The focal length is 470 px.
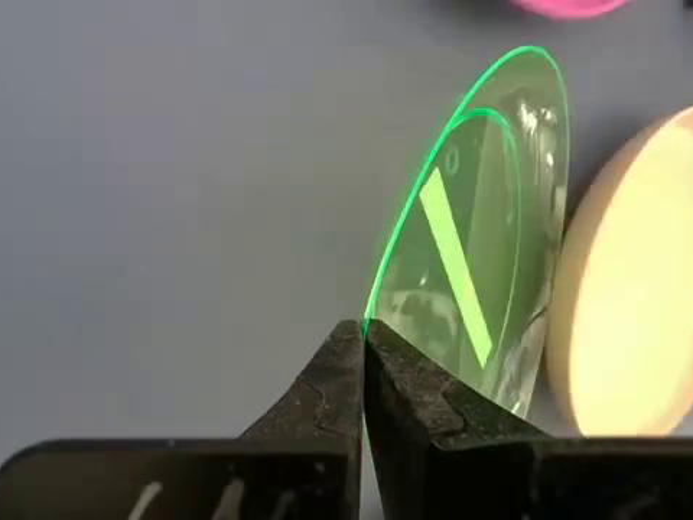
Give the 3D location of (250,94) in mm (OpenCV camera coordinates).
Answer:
(-31, -53, 147)

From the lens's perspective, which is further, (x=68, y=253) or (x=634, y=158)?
(x=634, y=158)

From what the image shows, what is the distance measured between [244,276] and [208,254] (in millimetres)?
15

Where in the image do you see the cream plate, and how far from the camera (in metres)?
(646,275), 0.302 metres

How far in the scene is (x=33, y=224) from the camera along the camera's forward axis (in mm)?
121

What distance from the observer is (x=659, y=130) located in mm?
234

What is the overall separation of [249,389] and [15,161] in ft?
0.340

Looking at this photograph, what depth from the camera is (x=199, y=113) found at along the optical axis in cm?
14.0

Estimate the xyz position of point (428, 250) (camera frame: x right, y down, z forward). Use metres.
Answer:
(0.033, -0.004, 0.194)

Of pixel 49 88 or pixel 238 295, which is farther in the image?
pixel 238 295

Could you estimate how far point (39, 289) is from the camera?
125mm

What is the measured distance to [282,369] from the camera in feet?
0.576

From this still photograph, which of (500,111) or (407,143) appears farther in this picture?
(500,111)

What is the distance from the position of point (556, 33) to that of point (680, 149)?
4.71 inches

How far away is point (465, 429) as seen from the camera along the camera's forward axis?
0.197ft

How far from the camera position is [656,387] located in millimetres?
306

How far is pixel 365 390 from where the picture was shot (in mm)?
87

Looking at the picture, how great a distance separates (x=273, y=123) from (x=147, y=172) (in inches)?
1.73
